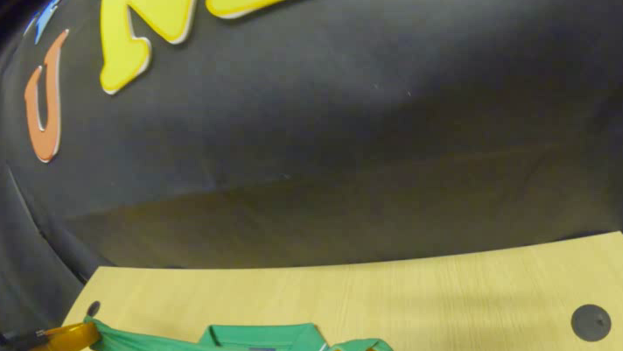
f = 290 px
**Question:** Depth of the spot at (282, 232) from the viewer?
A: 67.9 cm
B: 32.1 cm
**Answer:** B

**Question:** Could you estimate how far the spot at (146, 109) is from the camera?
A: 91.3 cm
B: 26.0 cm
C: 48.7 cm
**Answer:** B

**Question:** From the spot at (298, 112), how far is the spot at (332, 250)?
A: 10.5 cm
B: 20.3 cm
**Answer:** B

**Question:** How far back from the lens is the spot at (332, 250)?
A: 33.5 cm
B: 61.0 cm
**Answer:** A

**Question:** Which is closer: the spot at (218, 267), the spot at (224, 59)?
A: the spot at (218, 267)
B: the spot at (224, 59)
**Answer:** B

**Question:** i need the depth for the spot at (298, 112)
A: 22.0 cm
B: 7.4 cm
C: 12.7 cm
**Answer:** A

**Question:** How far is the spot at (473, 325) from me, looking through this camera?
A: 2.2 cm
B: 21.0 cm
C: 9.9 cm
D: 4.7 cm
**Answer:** B

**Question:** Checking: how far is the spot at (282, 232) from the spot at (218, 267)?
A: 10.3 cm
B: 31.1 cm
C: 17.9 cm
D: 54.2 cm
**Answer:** C

